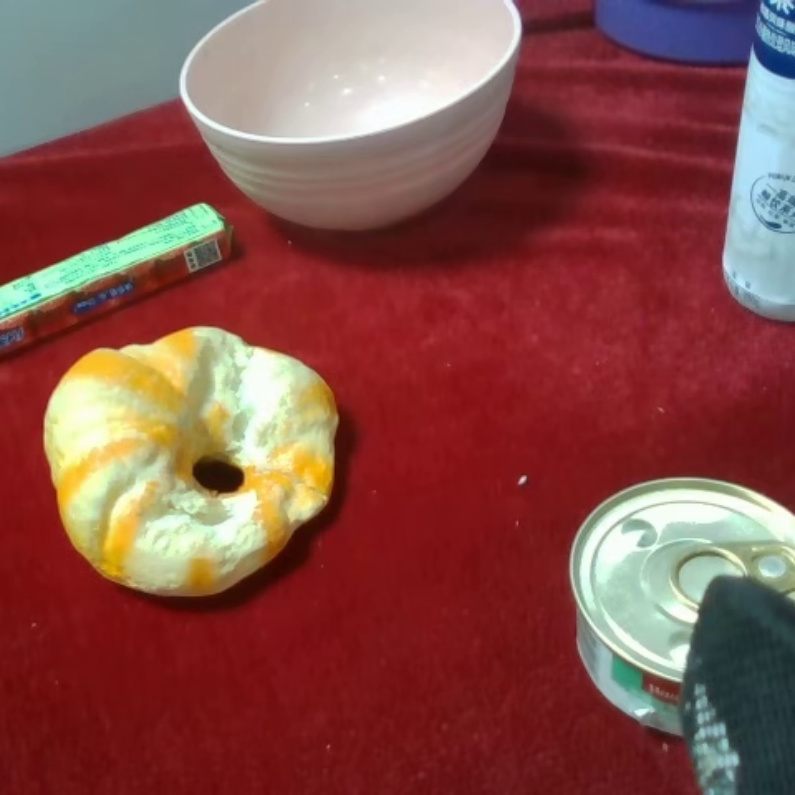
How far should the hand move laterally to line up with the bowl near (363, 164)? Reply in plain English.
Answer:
To be in line with the bowl near (363, 164), the fingertips should slide 0.034 meters to the right.
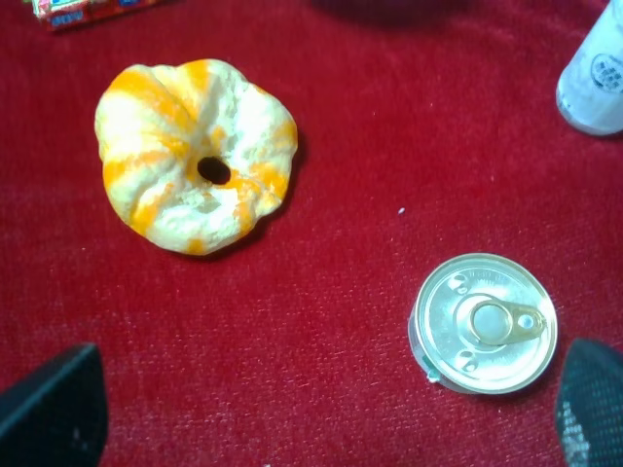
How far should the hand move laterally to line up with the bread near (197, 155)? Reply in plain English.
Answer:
To be in line with the bread near (197, 155), the fingertips should slide 0.065 meters to the left.
